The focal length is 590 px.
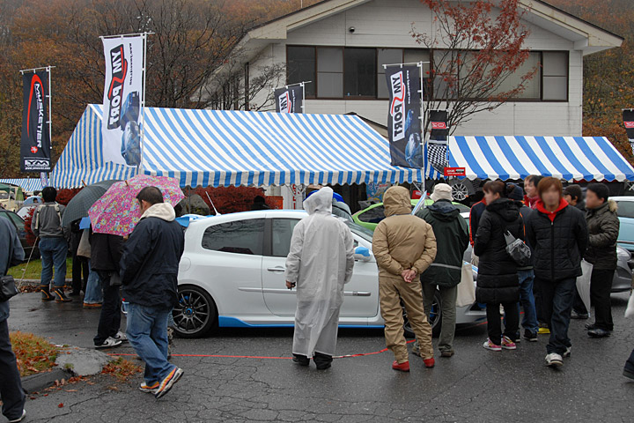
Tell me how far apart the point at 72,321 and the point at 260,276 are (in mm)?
3418

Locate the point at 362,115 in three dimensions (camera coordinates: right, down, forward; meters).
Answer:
(1.58, -3.32, 20.67)

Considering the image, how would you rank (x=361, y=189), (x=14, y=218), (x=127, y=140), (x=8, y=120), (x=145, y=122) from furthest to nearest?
(x=8, y=120) → (x=361, y=189) → (x=14, y=218) → (x=145, y=122) → (x=127, y=140)

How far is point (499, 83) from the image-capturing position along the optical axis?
20.1 metres

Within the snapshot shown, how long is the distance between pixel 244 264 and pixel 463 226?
104 inches

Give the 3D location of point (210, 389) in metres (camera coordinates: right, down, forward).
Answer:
(-0.95, 1.59, 5.32)

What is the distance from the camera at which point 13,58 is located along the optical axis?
32.8 meters

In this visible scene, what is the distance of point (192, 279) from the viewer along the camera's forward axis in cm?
720

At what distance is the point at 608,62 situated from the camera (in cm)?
3519

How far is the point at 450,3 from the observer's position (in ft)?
66.6

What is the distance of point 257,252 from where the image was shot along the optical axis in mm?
7281

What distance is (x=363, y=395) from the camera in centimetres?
513

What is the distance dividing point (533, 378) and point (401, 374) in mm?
1217

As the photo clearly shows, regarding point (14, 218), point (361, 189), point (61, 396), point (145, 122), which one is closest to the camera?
point (61, 396)

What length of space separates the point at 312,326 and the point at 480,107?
17140 mm

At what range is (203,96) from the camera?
84.8 feet

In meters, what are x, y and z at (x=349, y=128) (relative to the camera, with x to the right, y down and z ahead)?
(0.79, -2.06, 14.70)

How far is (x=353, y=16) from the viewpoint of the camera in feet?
67.4

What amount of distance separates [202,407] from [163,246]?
1.36 meters

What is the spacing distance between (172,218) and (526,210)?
14.0ft

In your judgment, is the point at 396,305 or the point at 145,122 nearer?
the point at 396,305

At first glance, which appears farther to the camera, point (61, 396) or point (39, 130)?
point (39, 130)

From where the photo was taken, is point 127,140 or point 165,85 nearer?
point 127,140
